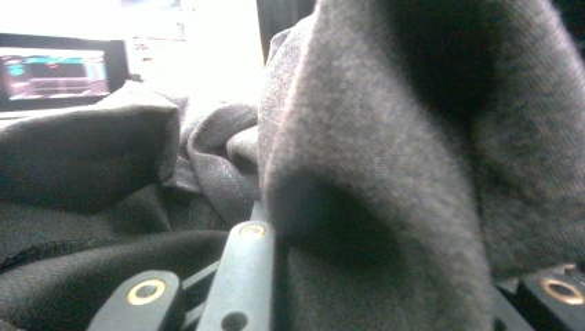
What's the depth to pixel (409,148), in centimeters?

6.0 cm

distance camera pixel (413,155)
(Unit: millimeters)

60 mm

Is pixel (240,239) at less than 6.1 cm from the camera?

no

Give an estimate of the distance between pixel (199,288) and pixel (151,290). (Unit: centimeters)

1.2 cm

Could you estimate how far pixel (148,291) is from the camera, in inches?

2.5 in

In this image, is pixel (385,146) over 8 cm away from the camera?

no

